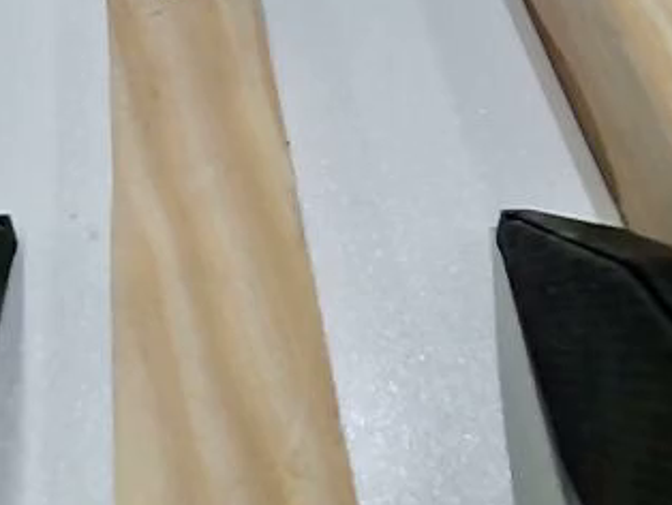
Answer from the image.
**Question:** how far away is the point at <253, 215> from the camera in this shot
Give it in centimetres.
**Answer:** approx. 9.1 cm

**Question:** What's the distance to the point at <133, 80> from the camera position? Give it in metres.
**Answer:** approx. 0.098 m

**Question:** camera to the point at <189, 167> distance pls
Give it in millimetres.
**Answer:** approx. 93 mm

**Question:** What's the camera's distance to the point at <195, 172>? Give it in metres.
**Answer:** approx. 0.093 m

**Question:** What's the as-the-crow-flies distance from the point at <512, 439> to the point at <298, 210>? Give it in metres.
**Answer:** approx. 0.043 m

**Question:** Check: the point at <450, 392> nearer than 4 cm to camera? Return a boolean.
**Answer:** false

